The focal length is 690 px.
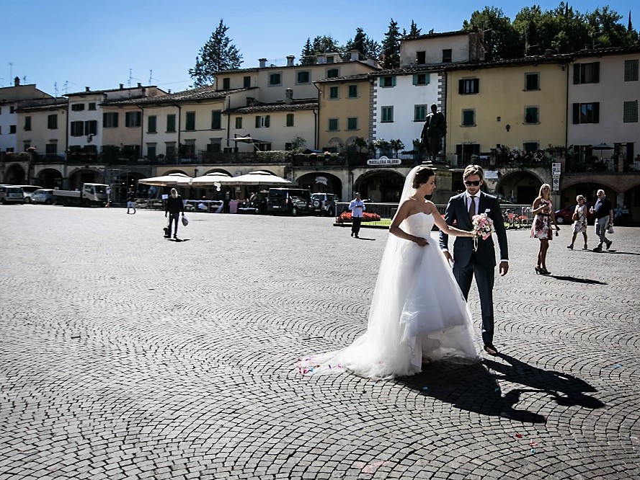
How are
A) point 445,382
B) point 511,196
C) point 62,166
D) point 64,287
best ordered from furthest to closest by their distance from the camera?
point 62,166
point 511,196
point 64,287
point 445,382

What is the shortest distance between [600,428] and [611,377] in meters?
1.36

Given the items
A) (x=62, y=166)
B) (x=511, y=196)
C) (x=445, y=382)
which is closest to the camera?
(x=445, y=382)

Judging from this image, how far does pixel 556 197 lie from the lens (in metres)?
42.2

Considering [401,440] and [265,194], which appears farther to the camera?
[265,194]

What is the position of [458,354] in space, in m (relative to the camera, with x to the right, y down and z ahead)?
(1.27, 1.05, 6.30)

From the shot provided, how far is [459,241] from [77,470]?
4.29 m

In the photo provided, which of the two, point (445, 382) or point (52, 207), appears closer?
point (445, 382)

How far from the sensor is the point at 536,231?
1358 centimetres

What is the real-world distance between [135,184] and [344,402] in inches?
2465

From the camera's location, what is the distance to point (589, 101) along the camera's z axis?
147 ft

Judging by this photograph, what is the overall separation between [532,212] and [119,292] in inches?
334

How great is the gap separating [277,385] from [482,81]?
46287mm

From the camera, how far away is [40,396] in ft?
16.5

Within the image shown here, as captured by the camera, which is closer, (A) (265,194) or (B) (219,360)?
(B) (219,360)

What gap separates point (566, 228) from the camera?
3344cm

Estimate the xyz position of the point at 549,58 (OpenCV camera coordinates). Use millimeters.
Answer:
(15336, -12158, 45763)

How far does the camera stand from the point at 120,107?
219 ft

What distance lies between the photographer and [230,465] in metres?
3.84

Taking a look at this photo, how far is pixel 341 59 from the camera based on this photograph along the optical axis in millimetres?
67549

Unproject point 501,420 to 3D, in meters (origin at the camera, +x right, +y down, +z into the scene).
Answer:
(1.23, 1.22, 4.65)

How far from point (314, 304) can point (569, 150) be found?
1582 inches

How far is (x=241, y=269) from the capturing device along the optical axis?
42.3 ft
